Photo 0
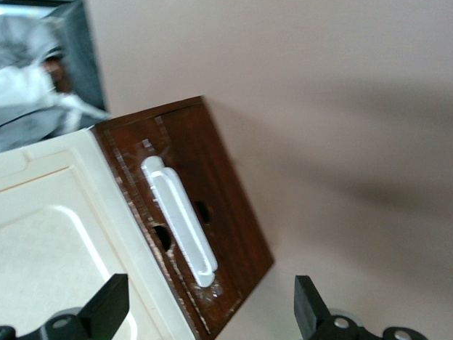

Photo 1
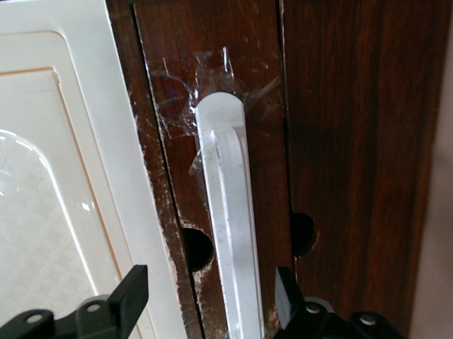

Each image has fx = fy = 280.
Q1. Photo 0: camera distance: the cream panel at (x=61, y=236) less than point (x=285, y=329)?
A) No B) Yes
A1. B

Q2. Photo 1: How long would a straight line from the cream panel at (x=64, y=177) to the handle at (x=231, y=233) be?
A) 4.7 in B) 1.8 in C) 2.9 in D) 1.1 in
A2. A

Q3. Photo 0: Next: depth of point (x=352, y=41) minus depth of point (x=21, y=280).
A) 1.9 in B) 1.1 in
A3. A

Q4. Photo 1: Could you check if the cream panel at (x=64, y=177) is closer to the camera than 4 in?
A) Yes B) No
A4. B

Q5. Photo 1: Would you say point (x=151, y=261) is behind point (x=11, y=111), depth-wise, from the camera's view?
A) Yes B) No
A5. A

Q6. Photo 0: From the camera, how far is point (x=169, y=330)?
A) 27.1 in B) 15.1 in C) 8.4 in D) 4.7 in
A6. B

